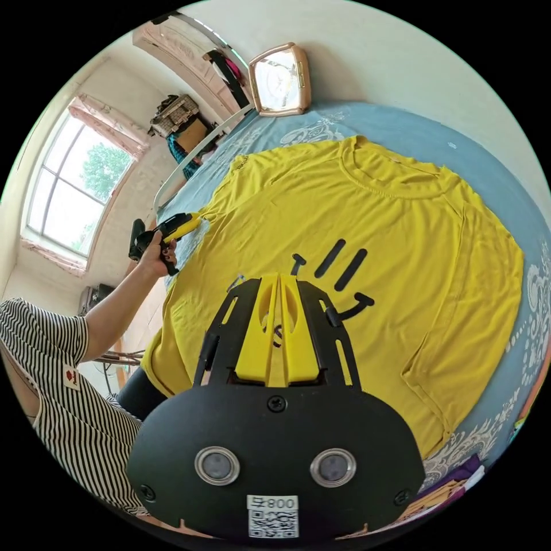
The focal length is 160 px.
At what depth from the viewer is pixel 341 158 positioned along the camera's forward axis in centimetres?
29.7

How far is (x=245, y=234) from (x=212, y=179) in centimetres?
44.8

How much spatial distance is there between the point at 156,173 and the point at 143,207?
697 mm

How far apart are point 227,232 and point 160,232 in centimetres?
17.1

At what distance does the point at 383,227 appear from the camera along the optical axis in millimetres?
224

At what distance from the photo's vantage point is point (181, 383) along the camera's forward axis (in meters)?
0.316

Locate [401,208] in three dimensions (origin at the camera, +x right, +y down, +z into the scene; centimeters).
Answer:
(21.5, -12.5, 21.5)

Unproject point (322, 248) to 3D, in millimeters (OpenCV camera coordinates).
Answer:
(76, -55, 267)

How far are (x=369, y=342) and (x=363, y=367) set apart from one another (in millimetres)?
35

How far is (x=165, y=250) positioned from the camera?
328mm

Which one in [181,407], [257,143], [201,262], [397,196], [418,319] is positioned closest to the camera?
[181,407]

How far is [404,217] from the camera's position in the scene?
0.688 feet

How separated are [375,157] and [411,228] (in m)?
0.198

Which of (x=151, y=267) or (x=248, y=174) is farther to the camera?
(x=248, y=174)

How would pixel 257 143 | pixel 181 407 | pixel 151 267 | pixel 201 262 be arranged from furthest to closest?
pixel 257 143 → pixel 201 262 → pixel 151 267 → pixel 181 407

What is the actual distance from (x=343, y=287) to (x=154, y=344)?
0.518 metres

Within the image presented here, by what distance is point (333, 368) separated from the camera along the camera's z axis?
60 millimetres

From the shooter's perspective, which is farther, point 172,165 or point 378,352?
point 172,165

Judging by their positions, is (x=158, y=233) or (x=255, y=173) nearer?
(x=158, y=233)

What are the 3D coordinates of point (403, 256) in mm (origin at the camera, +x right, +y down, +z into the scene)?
(191, -36, 199)

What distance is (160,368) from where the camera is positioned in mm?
333

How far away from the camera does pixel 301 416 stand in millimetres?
41

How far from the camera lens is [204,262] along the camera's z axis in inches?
16.22
